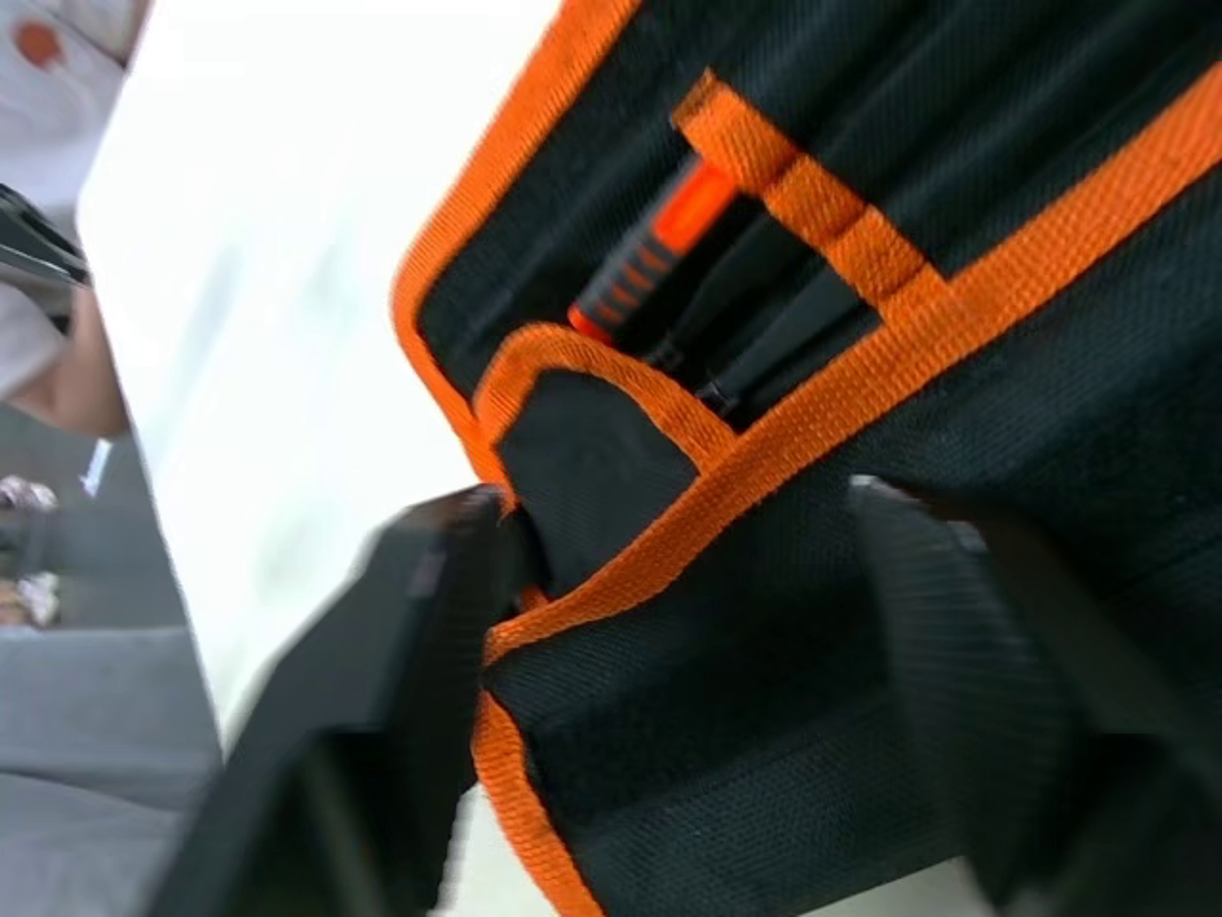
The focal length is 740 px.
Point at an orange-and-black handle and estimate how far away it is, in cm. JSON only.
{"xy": [690, 205], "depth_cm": 11.4}
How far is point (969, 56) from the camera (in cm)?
9.2
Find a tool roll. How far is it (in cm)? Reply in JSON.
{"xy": [757, 256], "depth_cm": 11.2}
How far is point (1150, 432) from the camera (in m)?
0.08
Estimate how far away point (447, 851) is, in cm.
7.4
